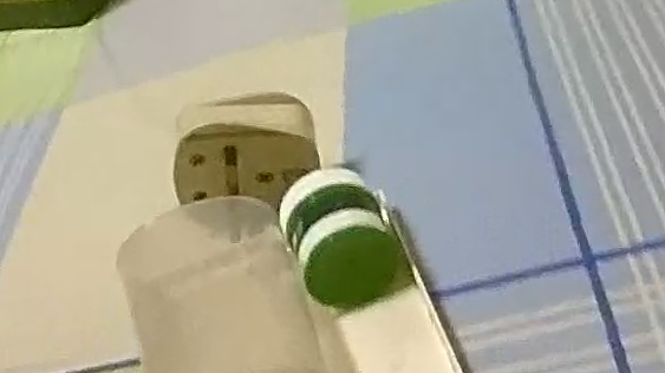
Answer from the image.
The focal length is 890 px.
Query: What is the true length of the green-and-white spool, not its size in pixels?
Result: approximately 4.3cm
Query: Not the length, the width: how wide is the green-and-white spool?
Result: approximately 2.9cm
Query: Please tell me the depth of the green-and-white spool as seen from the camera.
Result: approximately 26.0cm
